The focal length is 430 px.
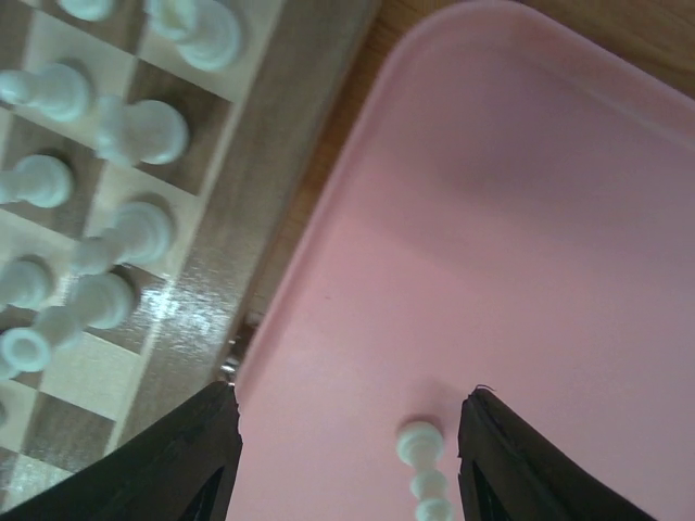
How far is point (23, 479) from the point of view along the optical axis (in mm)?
165

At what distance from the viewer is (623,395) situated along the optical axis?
17.1 centimetres

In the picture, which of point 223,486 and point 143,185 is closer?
point 223,486

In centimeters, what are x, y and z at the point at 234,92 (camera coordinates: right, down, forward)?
(-3.3, -4.9, 12.3)

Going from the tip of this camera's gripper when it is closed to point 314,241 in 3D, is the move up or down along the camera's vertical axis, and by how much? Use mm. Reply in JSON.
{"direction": "up", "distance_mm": 40}

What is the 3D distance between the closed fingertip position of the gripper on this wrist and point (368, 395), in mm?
82

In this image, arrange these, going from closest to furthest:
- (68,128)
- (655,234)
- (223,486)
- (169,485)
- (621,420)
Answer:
(169,485) → (223,486) → (68,128) → (655,234) → (621,420)

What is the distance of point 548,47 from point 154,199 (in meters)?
0.13

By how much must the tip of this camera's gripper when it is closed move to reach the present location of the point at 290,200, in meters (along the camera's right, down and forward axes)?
(-0.019, -0.053, 0.039)

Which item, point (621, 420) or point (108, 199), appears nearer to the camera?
point (108, 199)

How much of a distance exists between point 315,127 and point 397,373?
0.10 m

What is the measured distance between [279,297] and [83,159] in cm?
7.6

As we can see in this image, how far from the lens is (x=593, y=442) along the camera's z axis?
177mm

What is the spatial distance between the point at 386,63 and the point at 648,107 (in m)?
0.09

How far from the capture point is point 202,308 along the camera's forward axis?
143 millimetres

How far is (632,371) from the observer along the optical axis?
0.17 meters

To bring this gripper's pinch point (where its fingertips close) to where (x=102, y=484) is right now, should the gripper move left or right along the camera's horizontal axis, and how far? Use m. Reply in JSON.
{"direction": "left", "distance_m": 0.032}

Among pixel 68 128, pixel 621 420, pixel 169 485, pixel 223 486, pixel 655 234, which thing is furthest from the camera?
pixel 621 420

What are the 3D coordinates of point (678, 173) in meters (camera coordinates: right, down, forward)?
(0.115, -0.030, 0.146)

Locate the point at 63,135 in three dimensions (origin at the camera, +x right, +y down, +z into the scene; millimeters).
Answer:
(-87, -38, 128)

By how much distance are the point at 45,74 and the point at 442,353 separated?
15.9cm

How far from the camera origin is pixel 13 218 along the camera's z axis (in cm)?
13.6

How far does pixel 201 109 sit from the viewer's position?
0.12m

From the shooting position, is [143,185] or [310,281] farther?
[310,281]

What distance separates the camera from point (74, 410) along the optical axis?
0.511ft

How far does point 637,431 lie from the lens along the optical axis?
17.5cm

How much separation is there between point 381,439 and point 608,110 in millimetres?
151
